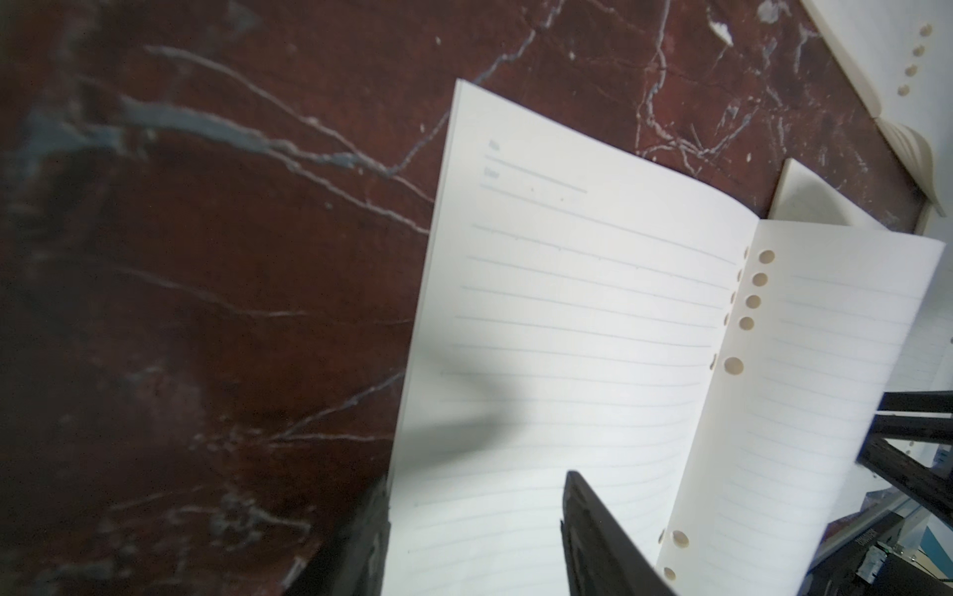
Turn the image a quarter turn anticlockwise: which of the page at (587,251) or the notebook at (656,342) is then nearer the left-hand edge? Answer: the page
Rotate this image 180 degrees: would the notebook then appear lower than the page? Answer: no
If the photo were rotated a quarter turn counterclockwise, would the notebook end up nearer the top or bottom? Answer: top
